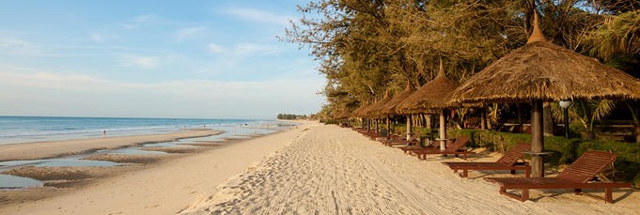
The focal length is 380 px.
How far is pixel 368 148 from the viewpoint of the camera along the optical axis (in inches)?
543

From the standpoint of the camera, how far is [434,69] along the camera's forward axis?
56.1 feet

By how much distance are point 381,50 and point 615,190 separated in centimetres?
1070

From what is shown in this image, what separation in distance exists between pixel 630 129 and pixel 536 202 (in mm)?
11985

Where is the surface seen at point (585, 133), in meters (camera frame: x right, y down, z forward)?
(8.62, 0.85, 12.22)

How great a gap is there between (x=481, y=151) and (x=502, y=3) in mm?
4379

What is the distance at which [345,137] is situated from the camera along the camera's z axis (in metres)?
21.9

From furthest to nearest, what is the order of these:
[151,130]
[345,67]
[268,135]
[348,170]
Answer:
[151,130] → [268,135] → [345,67] → [348,170]

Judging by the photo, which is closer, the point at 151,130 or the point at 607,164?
the point at 607,164

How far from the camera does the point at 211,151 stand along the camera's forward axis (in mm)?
19191

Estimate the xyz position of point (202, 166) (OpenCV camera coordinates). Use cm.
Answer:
(-388, 196, 1249)

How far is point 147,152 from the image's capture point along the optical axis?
61.4ft

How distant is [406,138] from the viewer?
1499 centimetres

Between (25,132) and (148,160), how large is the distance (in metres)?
36.1

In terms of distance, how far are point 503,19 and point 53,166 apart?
1514 centimetres

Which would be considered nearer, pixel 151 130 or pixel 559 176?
pixel 559 176

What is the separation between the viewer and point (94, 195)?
8.27 meters

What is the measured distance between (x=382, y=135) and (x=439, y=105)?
8.73 metres

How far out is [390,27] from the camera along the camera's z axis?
12635mm

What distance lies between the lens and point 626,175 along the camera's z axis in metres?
5.86

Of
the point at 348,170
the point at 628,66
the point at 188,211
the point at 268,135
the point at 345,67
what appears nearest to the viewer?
the point at 188,211

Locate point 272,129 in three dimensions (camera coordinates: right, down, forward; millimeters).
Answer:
(-7463, 3373, 58963)

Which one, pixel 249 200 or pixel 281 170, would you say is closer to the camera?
pixel 249 200
